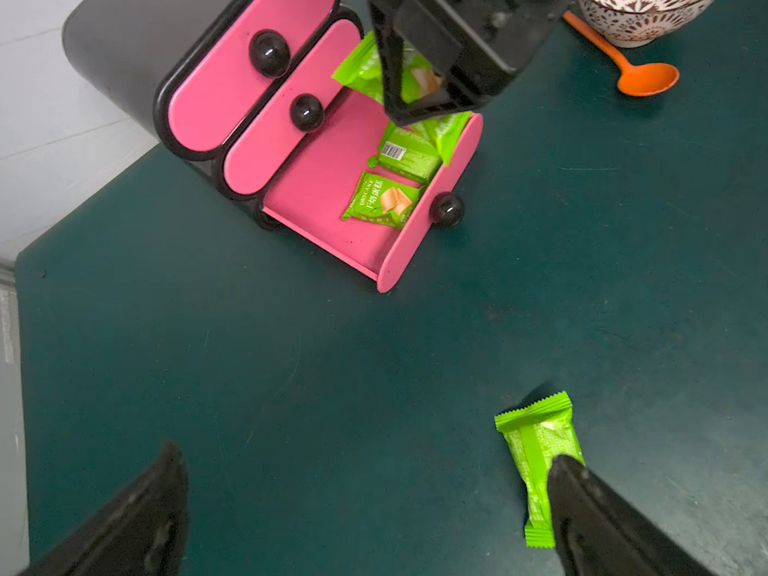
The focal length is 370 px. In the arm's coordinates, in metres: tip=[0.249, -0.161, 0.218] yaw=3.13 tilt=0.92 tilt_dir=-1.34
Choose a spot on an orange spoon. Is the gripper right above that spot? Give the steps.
Orange spoon: pixel (643, 79)
Going straight down, the gripper lands at: (454, 451)
Offset right in the picture ≈ 0.193 m
Offset up in the picture ≈ 0.279 m
Picture right, in the arm's axes = (cos(yaw), sin(yaw)) = (cos(3.13), sin(3.13)) = (-1.000, 0.012)
Picture up, in the arm's axes = (-sin(yaw), cos(yaw)) = (-0.012, -1.000)
Move = offset right · picture right + offset up · picture up = 0.193 · (-1.000, 0.012) + 0.279 · (-0.012, -1.000) = (-0.196, -0.277) m
Goal = tip + move = (0.249, -0.161) + (-0.196, -0.277) = (0.053, -0.438) m
Distance to move = √((-0.196)² + (-0.277)²) = 0.339 m
Lined up (within 0.02 m)? 0.339 ≥ 0.02, so no
